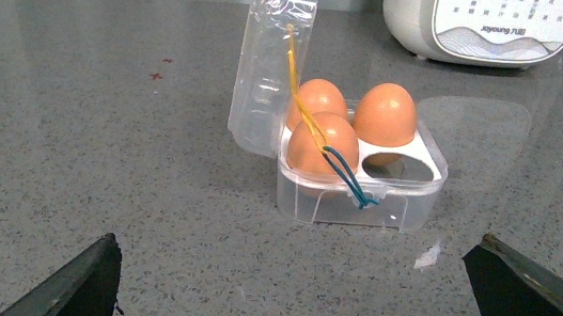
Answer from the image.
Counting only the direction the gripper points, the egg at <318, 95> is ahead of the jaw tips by 17.8 centimetres.
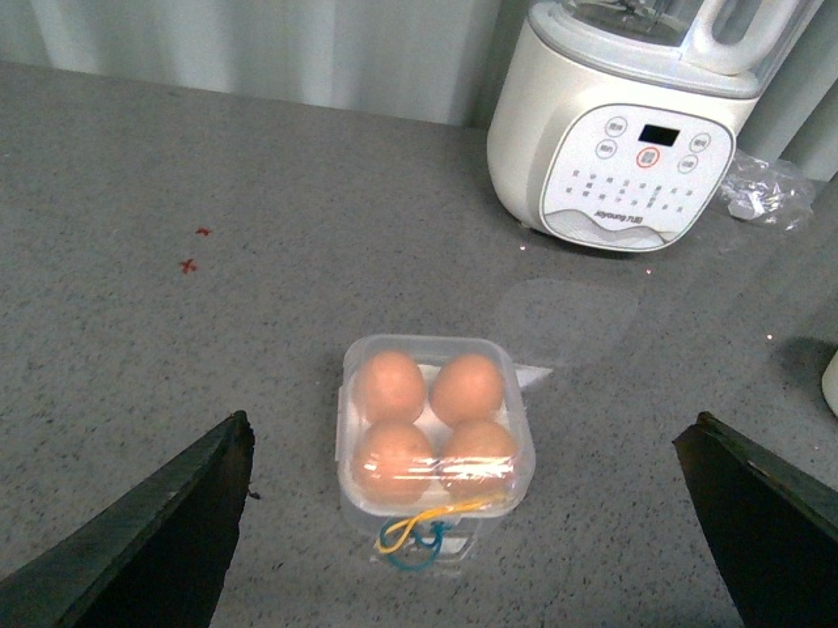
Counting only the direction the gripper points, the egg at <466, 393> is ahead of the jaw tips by 15.3 centimetres.
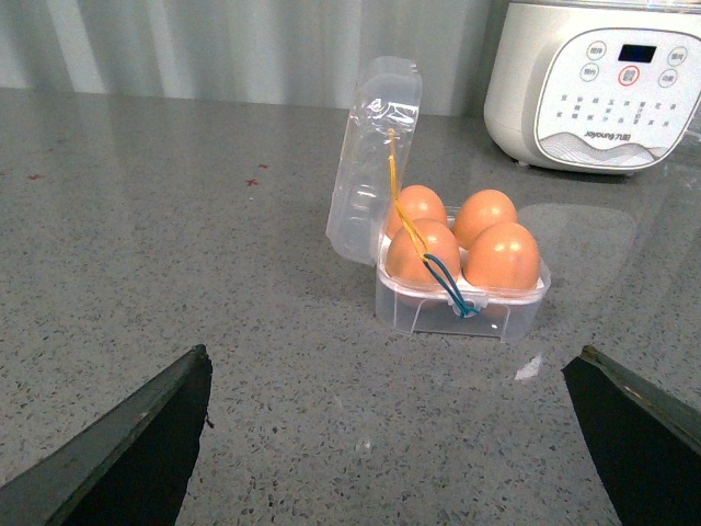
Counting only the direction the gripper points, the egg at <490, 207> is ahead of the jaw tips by 18.1 centimetres.
